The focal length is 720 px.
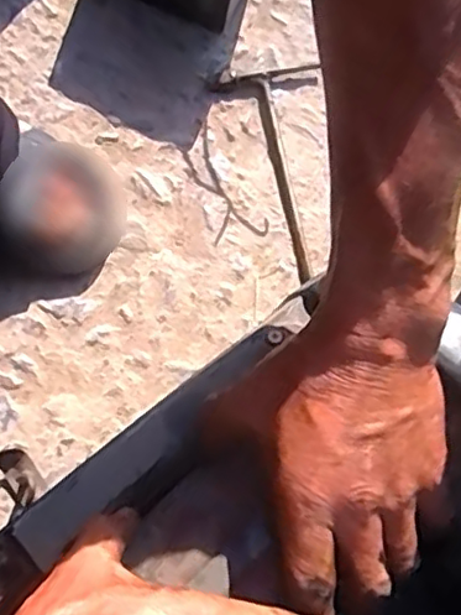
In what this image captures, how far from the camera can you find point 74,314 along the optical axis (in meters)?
0.635

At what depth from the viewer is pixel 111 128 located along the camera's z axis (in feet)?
2.226

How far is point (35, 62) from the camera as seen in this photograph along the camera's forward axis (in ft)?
2.227

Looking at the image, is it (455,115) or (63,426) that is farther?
(63,426)

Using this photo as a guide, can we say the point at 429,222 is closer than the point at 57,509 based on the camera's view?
Yes

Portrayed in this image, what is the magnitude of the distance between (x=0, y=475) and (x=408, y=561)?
1.197ft

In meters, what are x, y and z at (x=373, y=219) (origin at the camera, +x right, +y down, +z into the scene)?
(0.061, -0.038, 0.309)

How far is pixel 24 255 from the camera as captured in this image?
2.059ft

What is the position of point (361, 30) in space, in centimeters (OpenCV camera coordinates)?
(5.4, -11.4, 29.3)

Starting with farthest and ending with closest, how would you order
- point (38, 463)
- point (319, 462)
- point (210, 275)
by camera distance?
point (210, 275) > point (38, 463) > point (319, 462)

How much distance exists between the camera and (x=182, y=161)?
2.235 feet

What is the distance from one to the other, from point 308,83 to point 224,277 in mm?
220

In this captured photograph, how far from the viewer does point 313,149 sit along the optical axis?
0.701m

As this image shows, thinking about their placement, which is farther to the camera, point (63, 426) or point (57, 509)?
point (63, 426)

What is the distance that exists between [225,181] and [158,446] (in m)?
0.343

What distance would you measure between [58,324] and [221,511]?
0.974 ft

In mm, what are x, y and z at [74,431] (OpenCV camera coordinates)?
(-133, 105, 614)

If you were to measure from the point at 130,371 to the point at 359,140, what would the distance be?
14.83 inches

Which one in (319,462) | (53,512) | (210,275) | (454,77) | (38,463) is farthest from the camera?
(210,275)

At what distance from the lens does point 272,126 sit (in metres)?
0.700

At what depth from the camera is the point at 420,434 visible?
34.6 centimetres

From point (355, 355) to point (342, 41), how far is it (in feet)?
0.451

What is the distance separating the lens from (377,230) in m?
0.310
